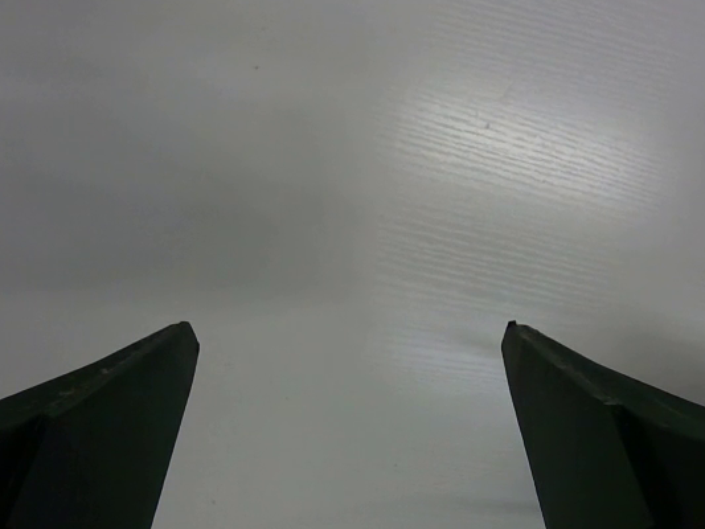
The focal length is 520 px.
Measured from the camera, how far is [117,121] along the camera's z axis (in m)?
0.251

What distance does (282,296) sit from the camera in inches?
11.22

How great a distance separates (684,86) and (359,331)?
218mm

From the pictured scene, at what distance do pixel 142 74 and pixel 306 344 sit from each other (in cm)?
16.0

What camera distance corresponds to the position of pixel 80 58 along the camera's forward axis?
0.794 feet

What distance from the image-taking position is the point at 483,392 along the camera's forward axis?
0.314m

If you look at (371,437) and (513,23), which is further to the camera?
(371,437)

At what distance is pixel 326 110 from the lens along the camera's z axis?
257mm

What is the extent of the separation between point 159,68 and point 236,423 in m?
0.198

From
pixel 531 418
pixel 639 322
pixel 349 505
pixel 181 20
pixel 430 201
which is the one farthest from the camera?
pixel 349 505

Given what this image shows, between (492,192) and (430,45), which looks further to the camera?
(492,192)

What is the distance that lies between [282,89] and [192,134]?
0.161 ft

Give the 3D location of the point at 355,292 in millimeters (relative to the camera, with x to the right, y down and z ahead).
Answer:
(2, 16, 287)

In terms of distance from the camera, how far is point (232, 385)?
30.0 centimetres

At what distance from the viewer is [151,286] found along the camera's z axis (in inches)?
10.94

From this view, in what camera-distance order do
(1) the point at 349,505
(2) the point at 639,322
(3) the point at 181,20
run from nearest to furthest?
1. (3) the point at 181,20
2. (2) the point at 639,322
3. (1) the point at 349,505

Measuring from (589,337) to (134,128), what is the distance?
0.277 meters

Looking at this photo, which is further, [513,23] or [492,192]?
[492,192]

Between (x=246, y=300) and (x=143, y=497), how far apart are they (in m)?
0.173

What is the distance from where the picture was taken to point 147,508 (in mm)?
117

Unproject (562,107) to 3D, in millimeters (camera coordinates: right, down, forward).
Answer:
(109, -81, 264)

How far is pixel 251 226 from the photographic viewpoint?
0.272 m

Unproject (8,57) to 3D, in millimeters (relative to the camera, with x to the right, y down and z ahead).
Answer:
(-157, -94, 240)
